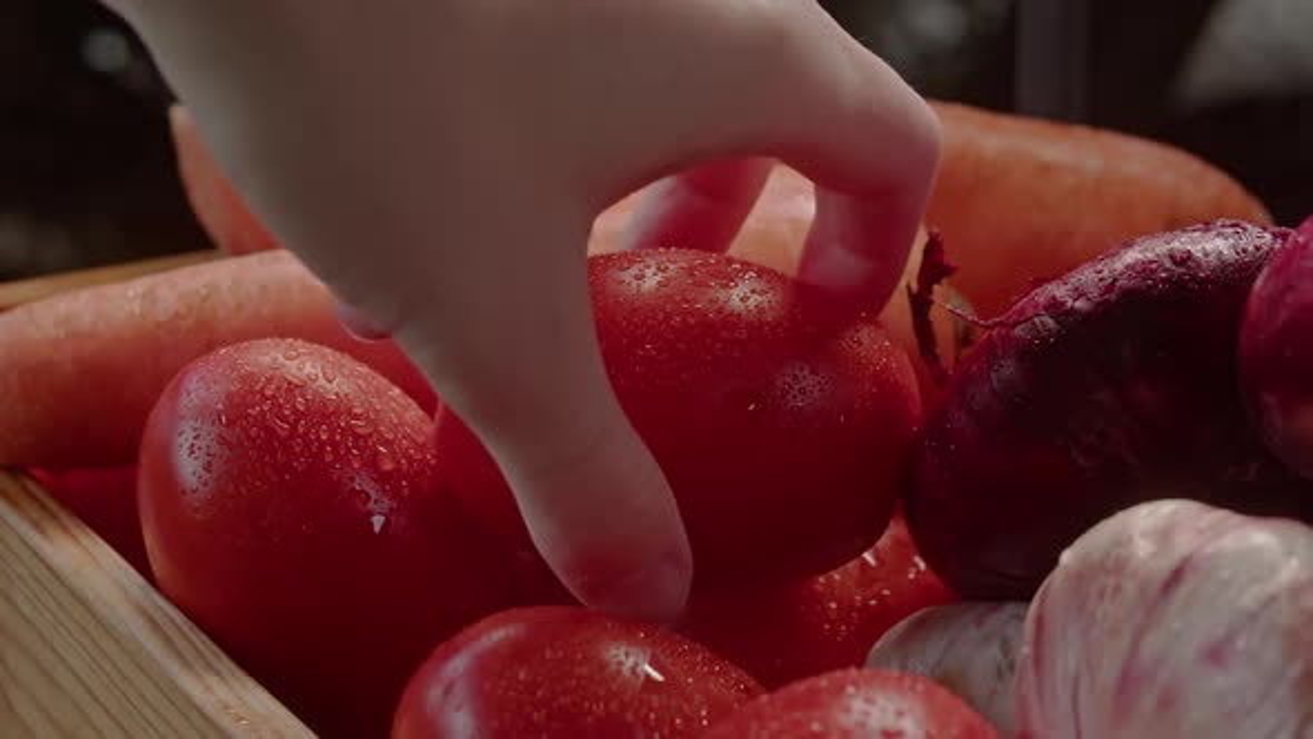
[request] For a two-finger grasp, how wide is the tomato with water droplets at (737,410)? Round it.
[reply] 5 cm.
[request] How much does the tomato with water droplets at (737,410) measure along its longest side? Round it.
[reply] 7 cm.
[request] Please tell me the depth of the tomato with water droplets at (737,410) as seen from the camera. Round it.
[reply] 38 cm.
